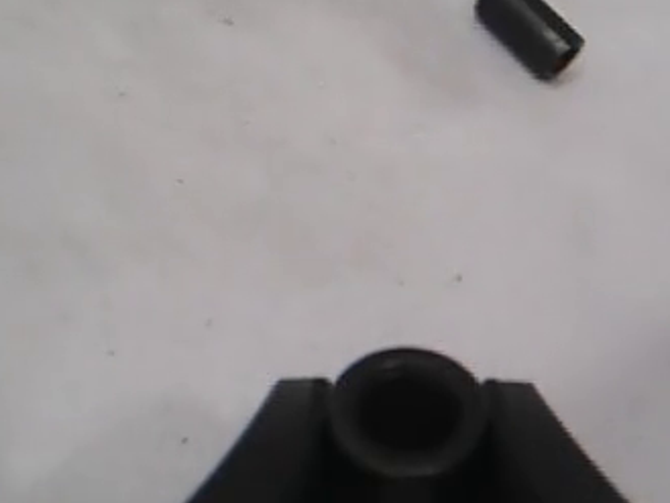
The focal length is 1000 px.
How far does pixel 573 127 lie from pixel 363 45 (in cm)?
6.9

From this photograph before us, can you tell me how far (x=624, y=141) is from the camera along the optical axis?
0.30 metres

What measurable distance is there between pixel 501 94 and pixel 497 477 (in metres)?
0.21

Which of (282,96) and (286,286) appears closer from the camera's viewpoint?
(286,286)

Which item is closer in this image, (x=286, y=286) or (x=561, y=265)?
(x=286, y=286)

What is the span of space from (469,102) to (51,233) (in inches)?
5.11

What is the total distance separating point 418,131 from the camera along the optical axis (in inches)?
10.66

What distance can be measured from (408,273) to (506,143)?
65 mm

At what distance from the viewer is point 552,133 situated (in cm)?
29.4

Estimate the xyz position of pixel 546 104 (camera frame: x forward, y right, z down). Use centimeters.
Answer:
(30.1, 6.4, -4.5)

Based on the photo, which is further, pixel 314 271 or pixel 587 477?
pixel 314 271

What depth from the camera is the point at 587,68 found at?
32.2cm

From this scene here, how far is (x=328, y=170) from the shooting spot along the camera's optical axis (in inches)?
9.79

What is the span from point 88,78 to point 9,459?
0.10 metres

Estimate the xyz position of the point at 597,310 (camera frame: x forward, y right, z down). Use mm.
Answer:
(256, 67, 15)

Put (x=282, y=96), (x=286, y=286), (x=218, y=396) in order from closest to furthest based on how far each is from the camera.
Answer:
(x=218, y=396)
(x=286, y=286)
(x=282, y=96)

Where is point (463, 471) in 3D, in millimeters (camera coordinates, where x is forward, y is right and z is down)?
(104, 13, 22)

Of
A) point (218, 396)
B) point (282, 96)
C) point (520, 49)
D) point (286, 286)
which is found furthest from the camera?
point (520, 49)

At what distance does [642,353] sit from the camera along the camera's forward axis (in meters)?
0.25

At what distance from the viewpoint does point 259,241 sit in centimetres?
22.7

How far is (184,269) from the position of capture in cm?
21.5

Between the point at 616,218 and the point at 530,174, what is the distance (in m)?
0.03

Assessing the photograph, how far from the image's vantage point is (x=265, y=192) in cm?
23.6
